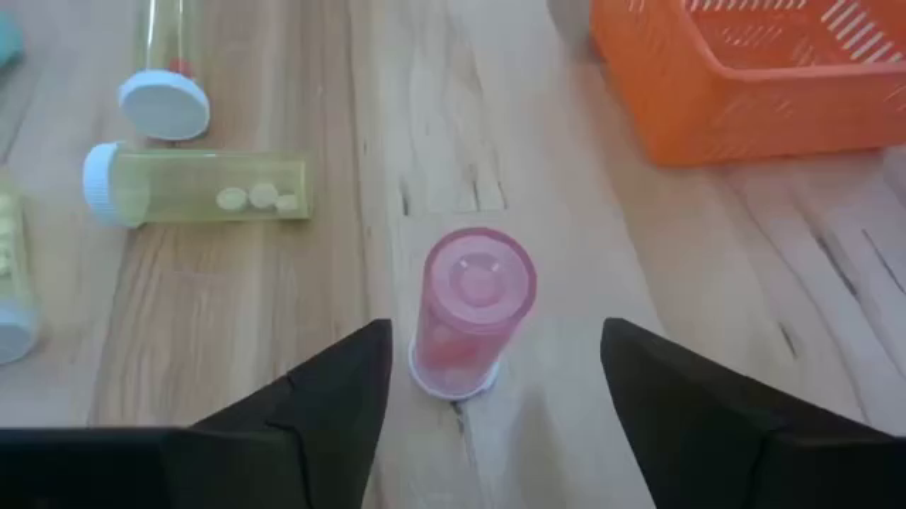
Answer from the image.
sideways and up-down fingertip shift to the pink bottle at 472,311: 0.7 centimetres to the left, 1.3 centimetres up
